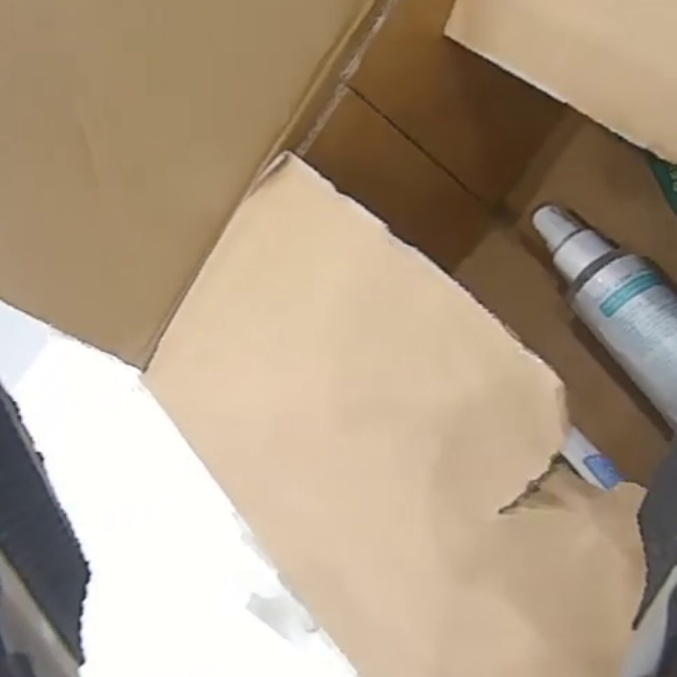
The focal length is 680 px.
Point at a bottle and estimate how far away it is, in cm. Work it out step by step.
Location: (643, 313)
Opposite edges: (607, 349), (672, 287)
Size in the image = √((672 − 607)² + (349 − 287)²) = 90 px
Real size ≈ 4.0 cm
Distance from the camera = focal length × real size ÷ size in the image = 680 × 4.0 ÷ 90 = 30.2 cm
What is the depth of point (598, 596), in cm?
18.4
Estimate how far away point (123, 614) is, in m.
0.518
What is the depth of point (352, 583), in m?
0.225
